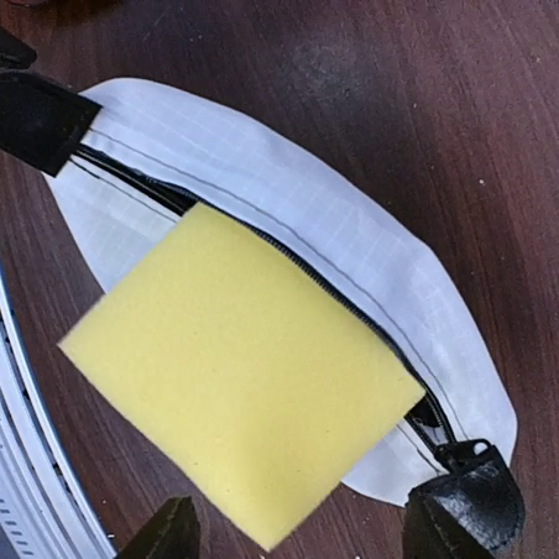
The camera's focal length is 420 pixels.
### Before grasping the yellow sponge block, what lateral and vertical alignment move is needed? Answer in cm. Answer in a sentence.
The horizontal and vertical correction to target the yellow sponge block is 1.4 centimetres left and 2.2 centimetres up.

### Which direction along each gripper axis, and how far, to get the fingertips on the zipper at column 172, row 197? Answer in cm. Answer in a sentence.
The move that takes the tool tip to the zipper at column 172, row 197, in its own frame, is 3.8 centimetres left, 6.6 centimetres up and 5.8 centimetres forward.

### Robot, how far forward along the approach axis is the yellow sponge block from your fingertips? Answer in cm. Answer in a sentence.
The fingertips would come level with the yellow sponge block after a forward move of 3.2 centimetres.

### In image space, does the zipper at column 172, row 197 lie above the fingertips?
Yes.

